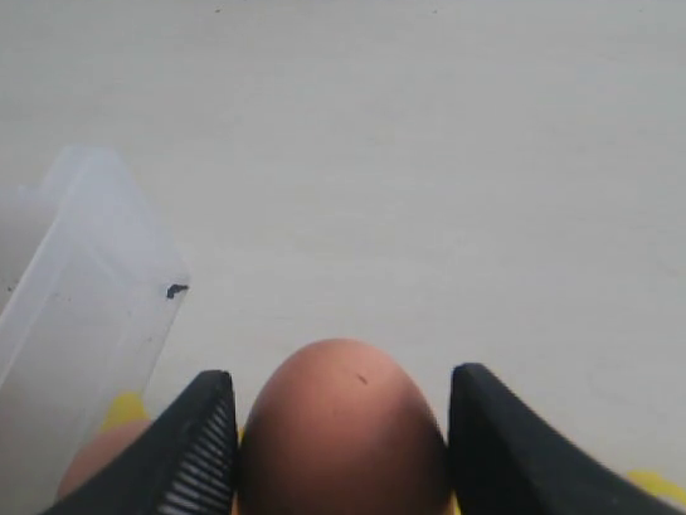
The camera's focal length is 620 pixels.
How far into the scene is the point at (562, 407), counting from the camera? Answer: Roughly 21 cm.
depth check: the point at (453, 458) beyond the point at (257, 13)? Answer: No.
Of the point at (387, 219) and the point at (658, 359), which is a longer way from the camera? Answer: The point at (387, 219).
